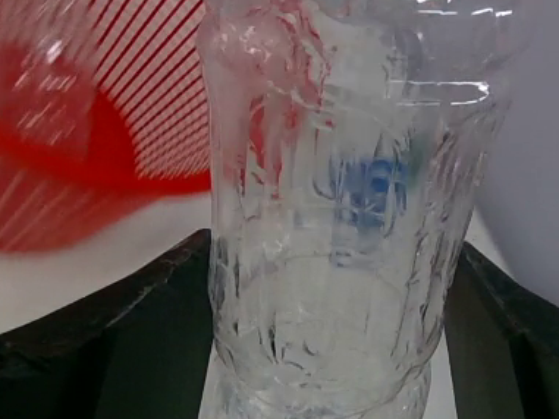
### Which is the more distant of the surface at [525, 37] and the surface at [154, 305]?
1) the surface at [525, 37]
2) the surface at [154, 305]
1) the surface at [525, 37]

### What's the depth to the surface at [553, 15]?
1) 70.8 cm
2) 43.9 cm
1) 70.8 cm

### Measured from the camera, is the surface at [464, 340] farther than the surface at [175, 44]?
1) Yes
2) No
2) No

